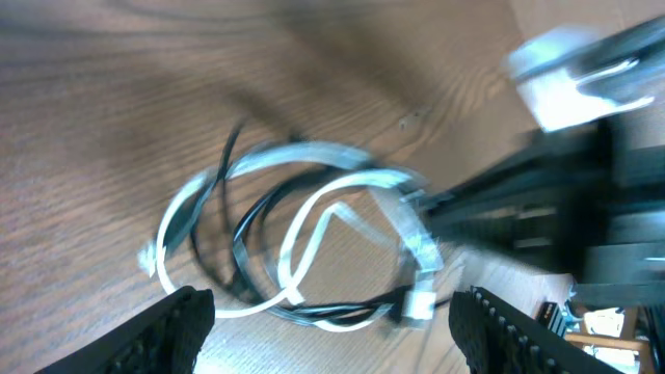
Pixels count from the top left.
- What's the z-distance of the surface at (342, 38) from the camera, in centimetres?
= 39.9
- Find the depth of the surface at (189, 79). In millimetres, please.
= 279
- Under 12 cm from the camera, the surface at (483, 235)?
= no
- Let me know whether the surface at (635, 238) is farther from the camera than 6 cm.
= yes
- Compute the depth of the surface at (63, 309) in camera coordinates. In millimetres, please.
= 208
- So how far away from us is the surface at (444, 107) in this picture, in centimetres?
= 51.3
